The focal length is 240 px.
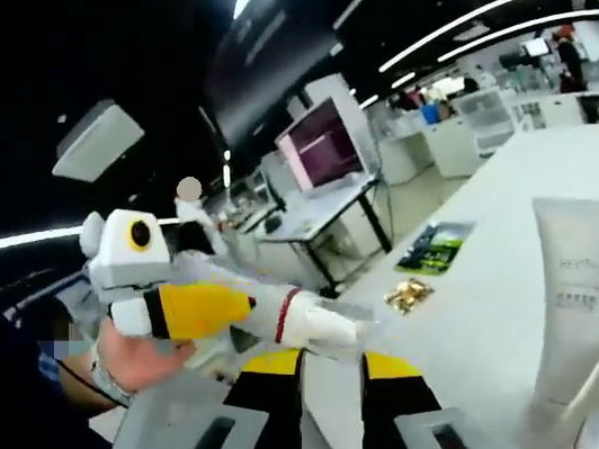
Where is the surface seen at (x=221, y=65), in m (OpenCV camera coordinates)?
(-0.300, -0.567, 0.687)

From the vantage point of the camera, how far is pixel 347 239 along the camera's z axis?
2.047m

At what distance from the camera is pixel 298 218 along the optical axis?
2.173 ft

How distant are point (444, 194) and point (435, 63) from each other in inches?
154.50

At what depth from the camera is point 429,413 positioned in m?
0.047

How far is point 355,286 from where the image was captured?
1.478 ft

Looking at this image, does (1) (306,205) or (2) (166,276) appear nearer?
(2) (166,276)

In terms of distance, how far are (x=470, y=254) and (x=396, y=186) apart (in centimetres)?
354.0

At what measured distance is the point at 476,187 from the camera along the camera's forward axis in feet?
1.599

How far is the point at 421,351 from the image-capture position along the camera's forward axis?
0.226m

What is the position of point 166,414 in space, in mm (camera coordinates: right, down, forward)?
(-320, 402, 340)

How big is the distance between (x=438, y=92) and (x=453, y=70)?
30.69 inches

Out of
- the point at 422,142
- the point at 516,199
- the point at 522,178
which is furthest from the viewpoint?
the point at 422,142

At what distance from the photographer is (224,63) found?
66.8 centimetres

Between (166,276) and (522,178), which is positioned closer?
(166,276)

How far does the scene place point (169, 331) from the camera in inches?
4.01

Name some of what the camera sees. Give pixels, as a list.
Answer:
- red band [284,314]
- white upright squeeze tube [579,287]

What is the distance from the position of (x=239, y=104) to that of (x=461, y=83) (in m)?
5.549
